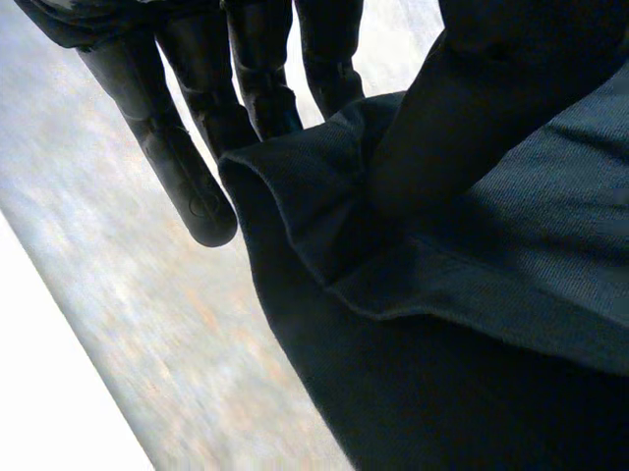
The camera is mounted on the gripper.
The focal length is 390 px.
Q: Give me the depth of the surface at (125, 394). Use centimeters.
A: 71.0cm.
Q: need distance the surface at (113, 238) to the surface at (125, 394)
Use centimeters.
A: 30.0cm.
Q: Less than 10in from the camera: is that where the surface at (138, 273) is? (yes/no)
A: No.
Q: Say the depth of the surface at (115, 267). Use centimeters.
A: 75.7cm.
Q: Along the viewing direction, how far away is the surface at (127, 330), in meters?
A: 0.733m.
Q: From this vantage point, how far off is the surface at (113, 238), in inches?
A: 30.2in.
